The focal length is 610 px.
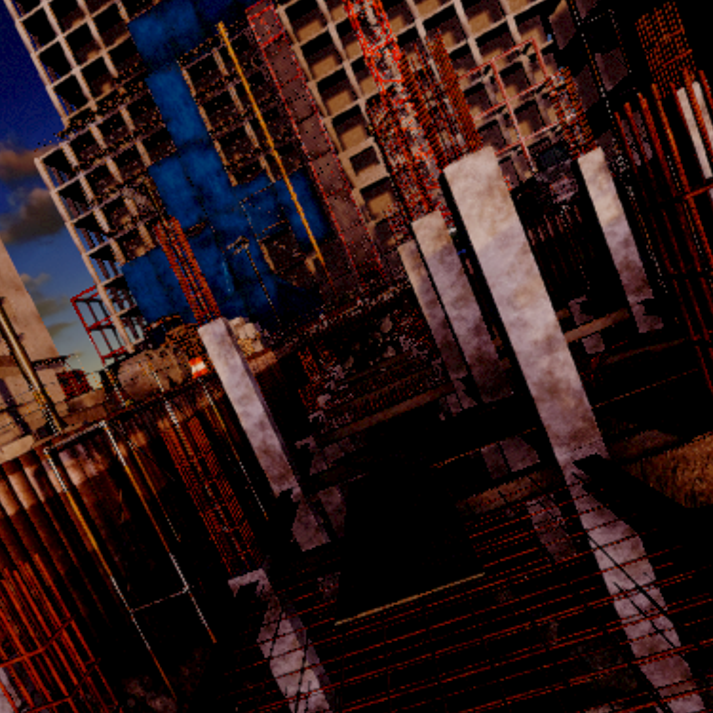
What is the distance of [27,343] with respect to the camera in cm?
5852

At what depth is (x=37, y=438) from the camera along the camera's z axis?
48.7ft

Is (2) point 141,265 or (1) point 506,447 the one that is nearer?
(1) point 506,447

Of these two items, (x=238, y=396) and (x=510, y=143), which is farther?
(x=510, y=143)

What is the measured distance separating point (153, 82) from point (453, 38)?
108 feet

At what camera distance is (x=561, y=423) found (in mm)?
8544

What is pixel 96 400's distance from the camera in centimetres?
2247

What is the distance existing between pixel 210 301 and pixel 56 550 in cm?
720

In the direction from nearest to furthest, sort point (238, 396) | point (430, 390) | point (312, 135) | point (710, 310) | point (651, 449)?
point (710, 310) < point (651, 449) < point (238, 396) < point (430, 390) < point (312, 135)

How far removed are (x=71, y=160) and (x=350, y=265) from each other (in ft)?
115

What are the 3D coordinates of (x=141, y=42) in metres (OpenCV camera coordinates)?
(-25.13, -35.07, 72.94)

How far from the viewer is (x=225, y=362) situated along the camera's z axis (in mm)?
13486

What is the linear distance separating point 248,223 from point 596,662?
6528cm

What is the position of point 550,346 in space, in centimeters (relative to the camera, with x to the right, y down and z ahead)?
(241, -3, 848)

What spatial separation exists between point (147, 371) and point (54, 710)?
62.0ft

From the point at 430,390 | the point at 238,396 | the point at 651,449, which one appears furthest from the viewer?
the point at 430,390

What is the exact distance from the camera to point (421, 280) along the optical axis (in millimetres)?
18361

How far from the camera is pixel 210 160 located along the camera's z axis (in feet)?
229

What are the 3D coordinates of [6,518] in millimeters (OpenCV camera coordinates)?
(-8695, 3986, 13525)

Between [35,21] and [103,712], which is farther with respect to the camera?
[35,21]

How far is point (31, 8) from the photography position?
262 ft

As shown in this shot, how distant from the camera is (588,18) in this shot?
36518mm

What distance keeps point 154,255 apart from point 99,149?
1307 centimetres
